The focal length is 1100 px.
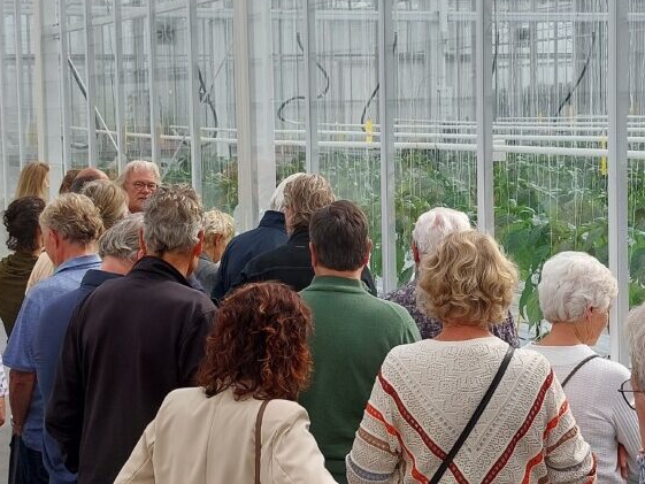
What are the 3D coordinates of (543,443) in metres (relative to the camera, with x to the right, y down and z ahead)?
(0.50, 0.46, 2.53)

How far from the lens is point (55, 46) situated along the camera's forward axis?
11.0 meters

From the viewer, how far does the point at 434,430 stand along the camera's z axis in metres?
2.53

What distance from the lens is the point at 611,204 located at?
4.04 m

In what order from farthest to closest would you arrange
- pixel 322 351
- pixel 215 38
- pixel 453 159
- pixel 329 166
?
pixel 215 38 > pixel 329 166 > pixel 453 159 > pixel 322 351

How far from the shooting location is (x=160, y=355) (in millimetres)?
3047

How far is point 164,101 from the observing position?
27.2 ft

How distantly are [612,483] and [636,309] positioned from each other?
4.00 ft

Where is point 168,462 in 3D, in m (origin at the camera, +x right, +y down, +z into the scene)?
(-0.36, 0.52, 2.61)

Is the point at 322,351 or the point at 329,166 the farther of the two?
the point at 329,166

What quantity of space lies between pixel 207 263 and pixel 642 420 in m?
3.47

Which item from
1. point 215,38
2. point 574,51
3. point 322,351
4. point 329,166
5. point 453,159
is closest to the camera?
point 322,351

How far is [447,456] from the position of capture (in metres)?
2.52

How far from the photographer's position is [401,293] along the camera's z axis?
11.6ft

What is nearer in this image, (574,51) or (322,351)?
(322,351)

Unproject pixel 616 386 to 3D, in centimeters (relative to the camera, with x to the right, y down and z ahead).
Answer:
(74, 36, 278)

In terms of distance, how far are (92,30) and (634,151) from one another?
6.75m

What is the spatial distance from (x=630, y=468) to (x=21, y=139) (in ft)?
34.9

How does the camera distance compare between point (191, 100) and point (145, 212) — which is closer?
point (145, 212)

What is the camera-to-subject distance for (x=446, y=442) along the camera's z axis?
8.26 feet

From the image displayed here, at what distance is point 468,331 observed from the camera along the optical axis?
2607 mm

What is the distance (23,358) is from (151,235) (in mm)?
956

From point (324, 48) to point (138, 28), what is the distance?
3083 millimetres
